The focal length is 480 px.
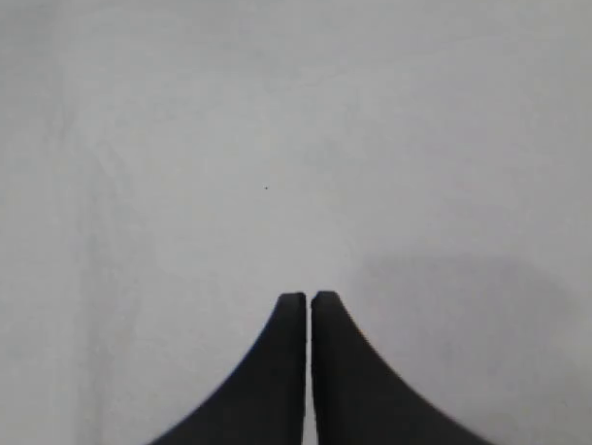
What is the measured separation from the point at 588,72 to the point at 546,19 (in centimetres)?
6.4

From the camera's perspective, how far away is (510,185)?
0.832 feet

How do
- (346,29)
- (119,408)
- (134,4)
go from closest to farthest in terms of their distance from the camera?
1. (119,408)
2. (346,29)
3. (134,4)

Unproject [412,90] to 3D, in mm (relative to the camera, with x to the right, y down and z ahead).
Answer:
(76, -86, 307)

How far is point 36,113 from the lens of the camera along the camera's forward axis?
323 mm

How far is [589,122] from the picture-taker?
27.7 cm

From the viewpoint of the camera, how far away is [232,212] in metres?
0.258

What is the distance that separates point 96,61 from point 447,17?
26.4 centimetres

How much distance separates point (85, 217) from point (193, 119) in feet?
0.297

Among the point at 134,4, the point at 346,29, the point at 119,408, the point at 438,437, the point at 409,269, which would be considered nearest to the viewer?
the point at 438,437

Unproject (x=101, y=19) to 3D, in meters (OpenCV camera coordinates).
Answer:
(-0.159, -0.166, 0.390)

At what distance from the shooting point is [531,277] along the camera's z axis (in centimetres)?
22.0

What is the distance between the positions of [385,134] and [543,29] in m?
0.158

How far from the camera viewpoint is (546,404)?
0.187m

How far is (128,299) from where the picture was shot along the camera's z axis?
23.1 cm

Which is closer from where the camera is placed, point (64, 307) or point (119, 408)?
point (119, 408)

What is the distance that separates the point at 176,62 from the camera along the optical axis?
0.346 meters

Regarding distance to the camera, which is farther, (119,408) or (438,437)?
(119,408)

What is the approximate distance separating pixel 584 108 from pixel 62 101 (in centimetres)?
33.7

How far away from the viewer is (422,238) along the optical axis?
0.780ft

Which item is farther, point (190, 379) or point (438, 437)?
point (190, 379)

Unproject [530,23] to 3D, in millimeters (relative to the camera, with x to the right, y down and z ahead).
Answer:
(170, -144, 341)

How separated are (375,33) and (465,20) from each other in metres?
0.068
